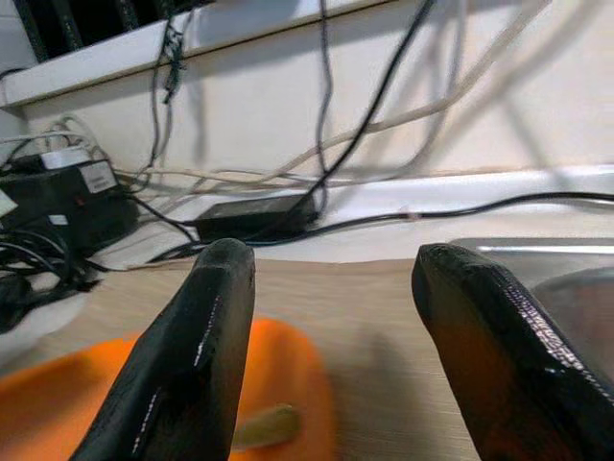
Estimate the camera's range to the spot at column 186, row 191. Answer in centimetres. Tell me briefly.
The z-distance from the camera to the spot at column 186, row 191 is 50.6cm.
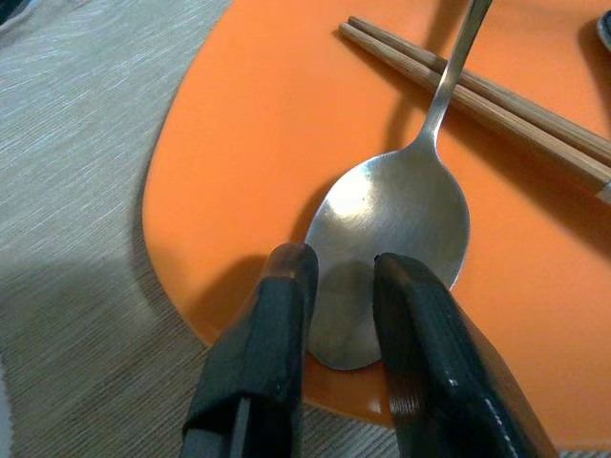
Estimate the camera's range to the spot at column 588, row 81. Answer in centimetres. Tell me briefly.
The z-distance from the camera to the spot at column 588, row 81 is 12.6cm.
